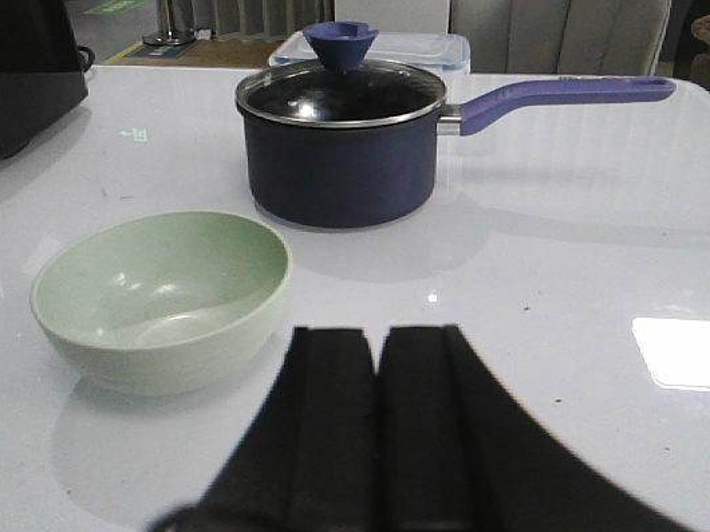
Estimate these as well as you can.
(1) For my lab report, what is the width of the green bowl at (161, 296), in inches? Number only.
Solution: 5.1
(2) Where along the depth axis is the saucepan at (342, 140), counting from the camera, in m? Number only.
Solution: 0.482
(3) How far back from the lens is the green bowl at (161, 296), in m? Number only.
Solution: 0.447
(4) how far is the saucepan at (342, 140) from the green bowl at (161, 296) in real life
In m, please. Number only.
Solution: 0.167
